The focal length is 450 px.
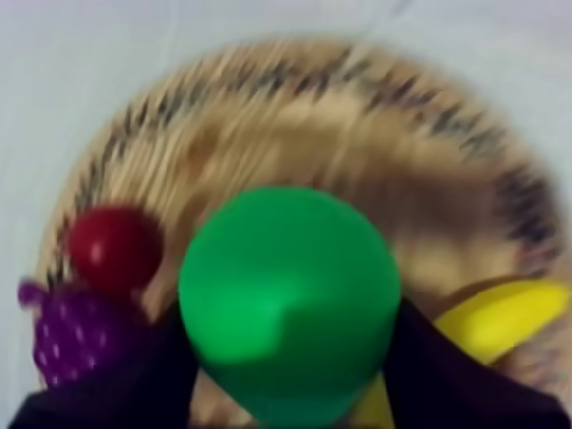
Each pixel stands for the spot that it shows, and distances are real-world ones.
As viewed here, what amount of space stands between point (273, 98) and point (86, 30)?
6.88 inches

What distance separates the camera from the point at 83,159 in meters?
0.260

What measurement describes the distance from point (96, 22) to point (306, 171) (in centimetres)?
20.7

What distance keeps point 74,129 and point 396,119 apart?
0.692ft

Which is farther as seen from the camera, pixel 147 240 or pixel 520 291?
pixel 147 240

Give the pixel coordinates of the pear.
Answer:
(288,285)

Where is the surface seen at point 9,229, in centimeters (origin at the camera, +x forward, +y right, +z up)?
(28.2, -20.5, -1.1)

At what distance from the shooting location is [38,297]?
0.220 m

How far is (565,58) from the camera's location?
0.693 ft

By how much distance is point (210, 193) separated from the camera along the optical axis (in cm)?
23.7

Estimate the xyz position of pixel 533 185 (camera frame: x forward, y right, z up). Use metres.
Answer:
(0.198, 0.124, 0.015)

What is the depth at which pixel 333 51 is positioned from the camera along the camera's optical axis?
9.06 inches

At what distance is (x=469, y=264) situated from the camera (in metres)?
0.201

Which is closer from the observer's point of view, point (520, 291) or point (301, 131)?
point (520, 291)

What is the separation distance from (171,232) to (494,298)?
0.555 feet

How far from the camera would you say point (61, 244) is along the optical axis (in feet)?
0.840

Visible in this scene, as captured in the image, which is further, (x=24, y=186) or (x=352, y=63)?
(x=24, y=186)

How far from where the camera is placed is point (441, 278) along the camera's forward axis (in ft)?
0.669
